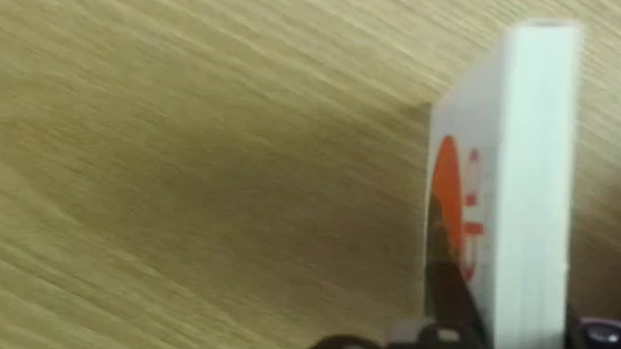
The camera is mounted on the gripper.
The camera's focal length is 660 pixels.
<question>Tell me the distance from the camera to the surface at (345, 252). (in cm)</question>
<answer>22.5 centimetres.</answer>
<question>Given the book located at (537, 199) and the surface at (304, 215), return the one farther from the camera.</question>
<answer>The surface at (304, 215) is farther.</answer>
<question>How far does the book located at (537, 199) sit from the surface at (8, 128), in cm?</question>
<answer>Just about 16.7 centimetres.</answer>
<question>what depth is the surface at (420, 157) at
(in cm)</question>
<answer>It's roughly 22.9 centimetres from the lens.</answer>
